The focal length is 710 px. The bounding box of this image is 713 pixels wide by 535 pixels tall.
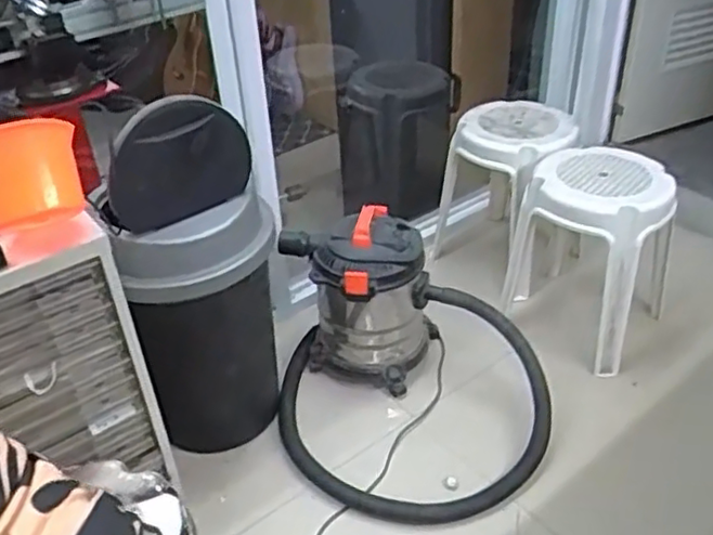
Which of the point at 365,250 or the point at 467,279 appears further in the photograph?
the point at 467,279

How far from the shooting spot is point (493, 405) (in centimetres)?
173.7

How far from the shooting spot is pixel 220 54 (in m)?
1.589

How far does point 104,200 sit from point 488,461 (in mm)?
952

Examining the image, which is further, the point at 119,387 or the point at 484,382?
the point at 484,382

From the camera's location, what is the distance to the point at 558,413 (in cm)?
175.8

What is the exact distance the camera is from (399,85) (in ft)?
7.177

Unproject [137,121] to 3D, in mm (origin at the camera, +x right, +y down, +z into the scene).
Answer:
(-371, -247, 1196)

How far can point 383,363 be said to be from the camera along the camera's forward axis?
173.3cm

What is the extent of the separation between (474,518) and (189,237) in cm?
79.7

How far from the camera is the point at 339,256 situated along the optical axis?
163.2cm

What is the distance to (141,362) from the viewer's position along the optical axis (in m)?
1.218

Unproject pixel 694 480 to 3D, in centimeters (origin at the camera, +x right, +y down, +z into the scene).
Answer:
(76.3, 48.1, 159.8)

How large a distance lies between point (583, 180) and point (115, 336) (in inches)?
42.71

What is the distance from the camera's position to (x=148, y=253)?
126.2 centimetres

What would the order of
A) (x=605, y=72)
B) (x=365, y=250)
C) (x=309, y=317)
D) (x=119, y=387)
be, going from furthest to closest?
(x=605, y=72) → (x=309, y=317) → (x=365, y=250) → (x=119, y=387)

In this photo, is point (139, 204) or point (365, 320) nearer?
point (139, 204)

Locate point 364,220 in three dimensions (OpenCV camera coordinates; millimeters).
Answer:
(19, -110, 1652)

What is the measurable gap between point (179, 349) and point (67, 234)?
40.0 centimetres

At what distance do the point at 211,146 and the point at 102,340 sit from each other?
0.383 m

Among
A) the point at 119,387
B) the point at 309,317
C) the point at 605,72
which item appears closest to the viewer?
the point at 119,387

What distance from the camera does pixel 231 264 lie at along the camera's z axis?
132.3 cm

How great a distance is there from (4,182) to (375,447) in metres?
1.039
